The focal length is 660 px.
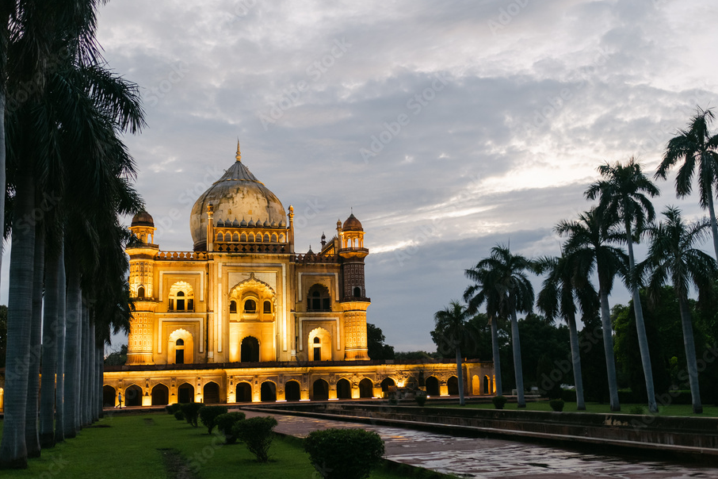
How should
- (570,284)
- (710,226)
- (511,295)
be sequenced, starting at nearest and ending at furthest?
(710,226) → (570,284) → (511,295)

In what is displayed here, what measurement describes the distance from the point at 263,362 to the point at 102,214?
38.5 metres

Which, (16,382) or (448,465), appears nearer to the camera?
(448,465)

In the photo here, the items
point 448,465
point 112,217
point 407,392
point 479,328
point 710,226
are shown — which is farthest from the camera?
point 479,328

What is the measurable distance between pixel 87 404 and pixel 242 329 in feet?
89.3

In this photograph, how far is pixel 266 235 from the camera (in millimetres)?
56880

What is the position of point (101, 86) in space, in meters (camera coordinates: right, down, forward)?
(-5.61, -3.33, 14.35)

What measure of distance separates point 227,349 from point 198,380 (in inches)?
164

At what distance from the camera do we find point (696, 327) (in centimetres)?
4575

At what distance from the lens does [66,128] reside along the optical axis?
12.7 meters

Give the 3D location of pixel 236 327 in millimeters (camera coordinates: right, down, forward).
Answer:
(-9991, 7212, 53908)

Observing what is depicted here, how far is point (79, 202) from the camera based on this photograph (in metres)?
13.1

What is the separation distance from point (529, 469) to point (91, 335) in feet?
73.0

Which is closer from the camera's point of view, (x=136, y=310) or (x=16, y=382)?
(x=16, y=382)

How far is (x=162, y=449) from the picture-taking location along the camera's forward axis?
56.1 ft

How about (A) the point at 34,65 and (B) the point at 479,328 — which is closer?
(A) the point at 34,65

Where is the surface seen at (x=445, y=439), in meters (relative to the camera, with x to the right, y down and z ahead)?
(1.90, 4.38, 14.50)

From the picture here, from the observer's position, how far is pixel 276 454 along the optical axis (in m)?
13.8

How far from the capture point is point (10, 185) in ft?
46.2

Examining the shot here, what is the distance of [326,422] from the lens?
23.1m

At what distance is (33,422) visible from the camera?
1434cm

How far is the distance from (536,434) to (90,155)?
396 inches

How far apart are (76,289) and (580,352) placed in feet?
119
